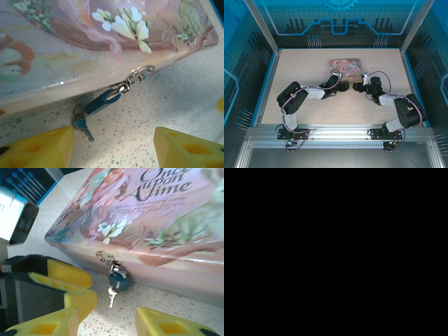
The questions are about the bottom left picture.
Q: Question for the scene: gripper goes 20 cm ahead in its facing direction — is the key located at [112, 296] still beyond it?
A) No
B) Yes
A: A
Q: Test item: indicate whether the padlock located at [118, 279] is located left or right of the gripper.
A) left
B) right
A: B
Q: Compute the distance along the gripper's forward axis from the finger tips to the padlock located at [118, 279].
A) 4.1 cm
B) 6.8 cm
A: B
